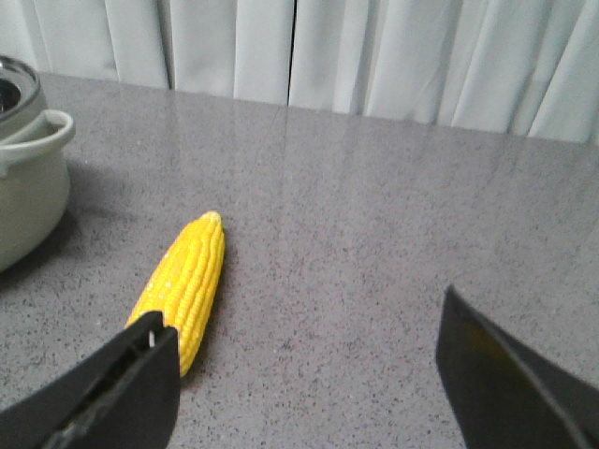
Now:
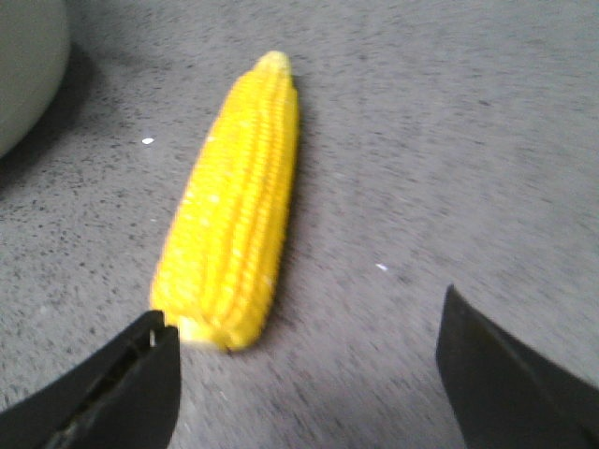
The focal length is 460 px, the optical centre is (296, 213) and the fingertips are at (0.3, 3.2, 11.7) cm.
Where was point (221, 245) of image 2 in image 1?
[171, 309]
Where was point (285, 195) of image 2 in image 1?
[213, 290]
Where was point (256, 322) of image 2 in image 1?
[188, 359]
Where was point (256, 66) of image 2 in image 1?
[200, 218]
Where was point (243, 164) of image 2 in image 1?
[188, 267]
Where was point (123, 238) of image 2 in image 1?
[91, 323]
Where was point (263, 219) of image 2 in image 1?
[198, 299]
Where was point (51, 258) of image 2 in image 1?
[35, 336]
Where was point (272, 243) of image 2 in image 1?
[202, 315]
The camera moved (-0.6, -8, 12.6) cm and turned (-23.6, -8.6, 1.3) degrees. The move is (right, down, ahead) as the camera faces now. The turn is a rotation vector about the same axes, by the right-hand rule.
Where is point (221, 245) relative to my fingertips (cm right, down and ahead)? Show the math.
In image 1: (171, 309)
Lens distortion: small
Corrected for the turn = (171, 309) rotated by (23.6, 8.6, -1.3) degrees = (244, 118)
Parallax in y = 118 - 245 = -127 px
Pixels from centre = 118 - 213 = -95 px
Depth = (focal length * move down - pixels from centre * move ahead) / parallax = (460 * (-8) - (-95) * 12.6) / (-127) = (-3680 - (-1197)) / (-127) = -2483 / (-127) = 19.6 cm
Right of the camera = (x - centre x) * depth / focal length = (221 - 296) * 19.6 / 460 = -3.2 cm
Down from the camera = (y - centre y) * depth / focal length = (245 - 213) * 19.6 / 460 = 1.4 cm
From the fingertips = (right, down, depth) - fingertips = (-3.2, 1.4, 19.6) - (0.3, 3.2, 11.7) = (-3.5, -1.8, 7.9) cm
Would the fingertips close on that exact spot? no
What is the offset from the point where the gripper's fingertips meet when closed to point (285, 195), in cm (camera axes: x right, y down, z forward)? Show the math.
In image 1: (213, 290)
Lens distortion: small
Corrected for the turn = (213, 290) rotated by (23.6, 8.6, -1.3) degrees = (283, 99)
Parallax in y = 99 - 195 = -96 px
Pixels from centre = 99 - 213 = -114 px
Depth = (focal length * move down - pixels from centre * move ahead) / parallax = (460 * (-8) - (-114) * 12.6) / (-96) = (-3680 - (-1436.4)) / (-96) = -2243.6 / (-96) = 23.4 cm
Right of the camera = (x - centre x) * depth / focal length = (285 - 296) * 23.4 / 460 = -0.6 cm
Down from the camera = (y - centre y) * depth / focal length = (195 - 213) * 23.4 / 460 = -0.9 cm
From the fingertips = (right, down, depth) - fingertips = (-0.6, -0.9, 23.4) - (0.3, 3.2, 11.7) = (-0.9, -4.1, 11.7) cm
Would the fingertips close on that exact spot? no
